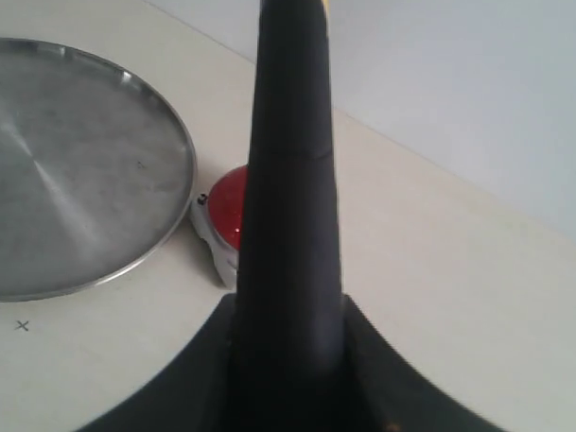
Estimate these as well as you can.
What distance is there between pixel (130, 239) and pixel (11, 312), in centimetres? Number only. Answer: 9.2
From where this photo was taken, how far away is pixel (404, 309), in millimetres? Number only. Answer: 429
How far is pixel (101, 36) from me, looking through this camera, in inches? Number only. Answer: 19.7
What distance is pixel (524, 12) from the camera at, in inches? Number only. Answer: 16.6
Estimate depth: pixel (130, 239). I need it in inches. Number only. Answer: 14.5
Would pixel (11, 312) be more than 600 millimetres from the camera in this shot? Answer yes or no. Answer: No
